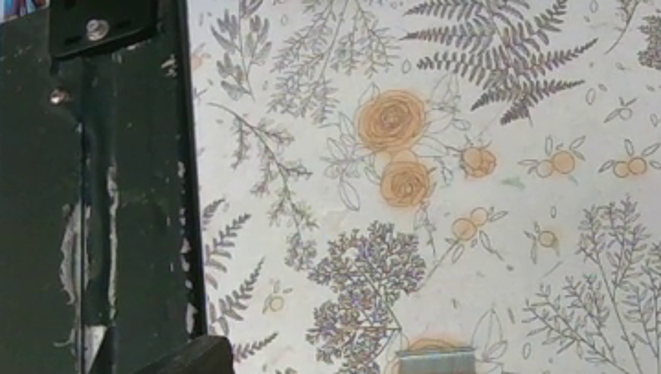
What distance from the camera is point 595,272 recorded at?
359mm

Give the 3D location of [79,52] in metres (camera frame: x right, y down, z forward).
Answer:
(-0.151, -0.082, 0.532)

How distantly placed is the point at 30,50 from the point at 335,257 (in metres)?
0.27

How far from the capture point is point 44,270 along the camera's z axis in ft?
1.52

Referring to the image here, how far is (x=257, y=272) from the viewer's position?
0.42 metres

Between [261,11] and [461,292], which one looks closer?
[461,292]

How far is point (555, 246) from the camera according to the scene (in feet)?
1.22

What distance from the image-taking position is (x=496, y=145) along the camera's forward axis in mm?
410

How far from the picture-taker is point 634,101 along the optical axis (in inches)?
15.54

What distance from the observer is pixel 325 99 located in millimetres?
461

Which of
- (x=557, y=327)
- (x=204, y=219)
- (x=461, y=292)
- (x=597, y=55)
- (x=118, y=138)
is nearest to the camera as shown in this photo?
(x=557, y=327)

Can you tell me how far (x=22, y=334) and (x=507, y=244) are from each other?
0.26 metres

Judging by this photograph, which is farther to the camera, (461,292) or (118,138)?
(118,138)

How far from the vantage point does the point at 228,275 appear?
42.6 centimetres

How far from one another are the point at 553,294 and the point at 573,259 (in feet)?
0.07

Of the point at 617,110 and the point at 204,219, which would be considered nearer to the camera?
the point at 617,110

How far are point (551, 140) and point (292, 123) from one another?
146mm

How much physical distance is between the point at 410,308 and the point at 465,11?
0.18 metres

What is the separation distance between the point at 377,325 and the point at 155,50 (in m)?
0.24

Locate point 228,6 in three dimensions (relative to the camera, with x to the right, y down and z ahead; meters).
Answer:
(-0.060, -0.111, 0.521)

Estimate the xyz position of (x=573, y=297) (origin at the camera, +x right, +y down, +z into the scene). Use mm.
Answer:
(114, 52, 357)

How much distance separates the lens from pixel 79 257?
0.46 metres

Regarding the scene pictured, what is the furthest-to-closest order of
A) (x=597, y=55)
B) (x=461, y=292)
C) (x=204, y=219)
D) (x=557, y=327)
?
(x=204, y=219) > (x=597, y=55) > (x=461, y=292) > (x=557, y=327)
